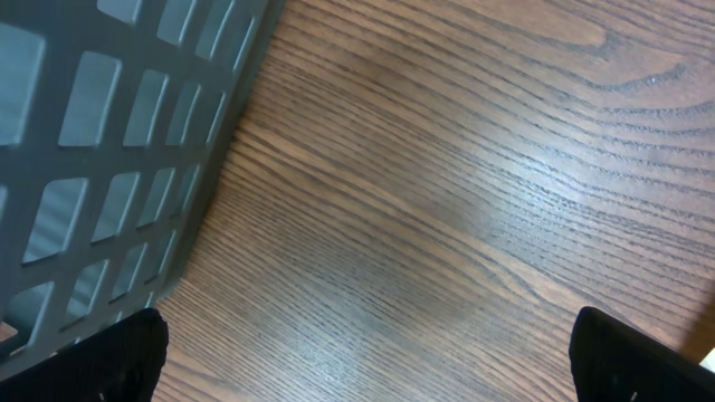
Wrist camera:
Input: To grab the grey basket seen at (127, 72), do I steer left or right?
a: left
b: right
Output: a
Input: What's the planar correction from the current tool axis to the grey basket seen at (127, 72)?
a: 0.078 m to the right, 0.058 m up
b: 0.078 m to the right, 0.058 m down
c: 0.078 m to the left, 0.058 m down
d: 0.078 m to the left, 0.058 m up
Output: d
